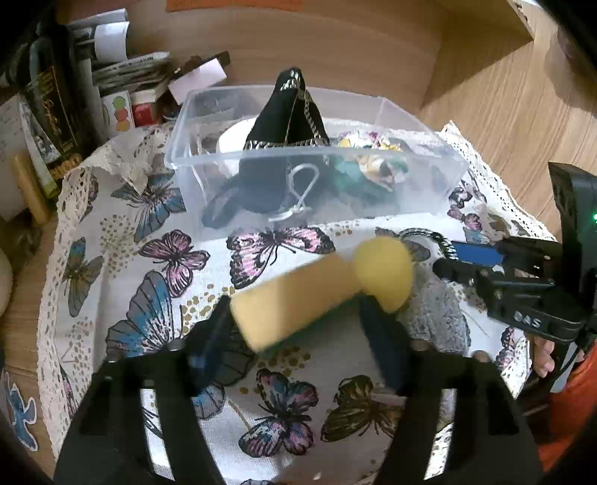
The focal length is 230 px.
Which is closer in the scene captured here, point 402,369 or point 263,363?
point 402,369

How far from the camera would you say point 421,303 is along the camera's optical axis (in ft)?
0.395

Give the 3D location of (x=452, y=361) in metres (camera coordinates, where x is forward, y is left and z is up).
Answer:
(0.060, -0.056, -0.043)

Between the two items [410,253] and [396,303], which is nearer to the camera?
[396,303]

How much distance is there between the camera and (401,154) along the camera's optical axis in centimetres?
14.6

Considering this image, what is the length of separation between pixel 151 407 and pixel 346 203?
193 mm

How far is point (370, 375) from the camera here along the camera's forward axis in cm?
11.3

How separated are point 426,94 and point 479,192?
265 millimetres

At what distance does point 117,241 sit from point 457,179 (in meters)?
0.319

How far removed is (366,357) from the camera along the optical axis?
12.1 cm

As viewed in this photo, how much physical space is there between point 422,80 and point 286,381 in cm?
57.4

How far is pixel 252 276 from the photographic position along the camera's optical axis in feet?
0.483

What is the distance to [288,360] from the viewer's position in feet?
0.380

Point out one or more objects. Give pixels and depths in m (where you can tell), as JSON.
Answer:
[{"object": "yellow sponge block", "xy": [294, 298], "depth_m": 0.107}, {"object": "black chained pouch", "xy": [287, 111], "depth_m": 0.131}, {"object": "yellow ball", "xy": [384, 272], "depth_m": 0.119}, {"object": "clear plastic bin", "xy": [261, 153]}, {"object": "grey knit cloth", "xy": [436, 309], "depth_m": 0.117}]

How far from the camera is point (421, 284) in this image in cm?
16.2

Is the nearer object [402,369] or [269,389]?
[402,369]

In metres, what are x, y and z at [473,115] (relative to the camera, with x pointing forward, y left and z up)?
(0.294, -0.339, 0.243)

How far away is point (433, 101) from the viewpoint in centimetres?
37.4
